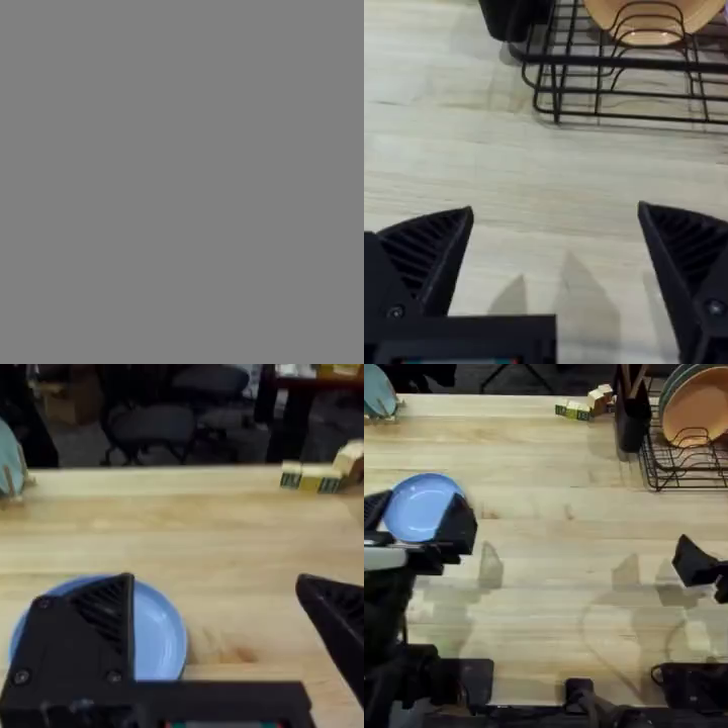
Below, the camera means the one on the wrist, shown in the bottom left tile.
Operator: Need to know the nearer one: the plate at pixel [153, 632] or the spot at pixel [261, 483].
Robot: plate at pixel [153, 632]
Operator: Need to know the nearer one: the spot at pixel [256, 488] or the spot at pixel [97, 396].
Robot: spot at pixel [256, 488]
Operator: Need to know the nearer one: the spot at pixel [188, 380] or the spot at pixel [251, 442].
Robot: spot at pixel [188, 380]
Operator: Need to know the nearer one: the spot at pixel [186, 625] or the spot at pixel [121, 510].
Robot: spot at pixel [186, 625]
